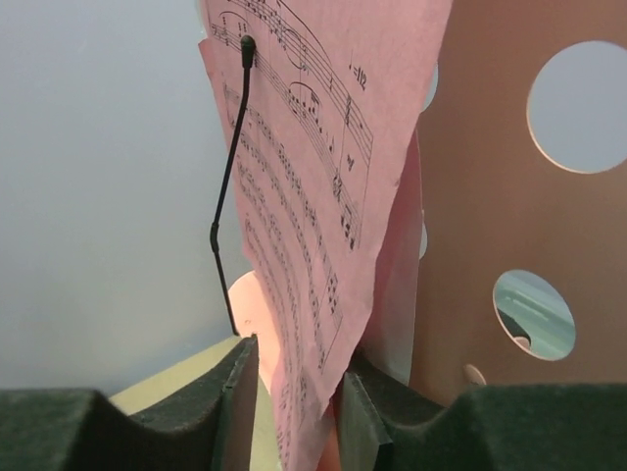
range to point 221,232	77.9 cm.
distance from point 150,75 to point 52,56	12.2 cm.
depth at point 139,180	66.1 cm.
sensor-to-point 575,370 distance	8.5 cm.
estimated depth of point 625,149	6.3 cm.
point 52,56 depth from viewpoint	53.5 cm.
